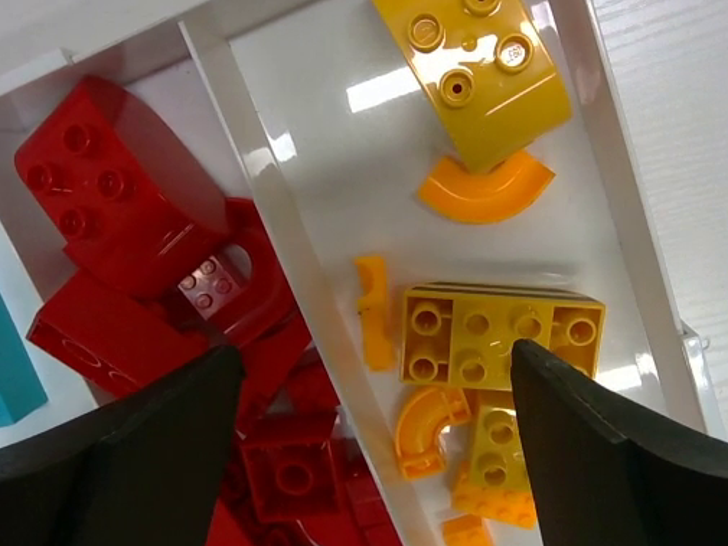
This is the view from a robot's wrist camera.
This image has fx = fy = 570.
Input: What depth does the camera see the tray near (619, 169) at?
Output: 159 millimetres
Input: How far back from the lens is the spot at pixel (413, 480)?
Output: 215 millimetres
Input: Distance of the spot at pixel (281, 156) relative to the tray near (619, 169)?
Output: 107 millimetres
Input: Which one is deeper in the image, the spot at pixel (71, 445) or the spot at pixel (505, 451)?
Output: The spot at pixel (505, 451)
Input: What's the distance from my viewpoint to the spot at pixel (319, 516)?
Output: 201 millimetres
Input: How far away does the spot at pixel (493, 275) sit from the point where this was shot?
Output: 195 millimetres
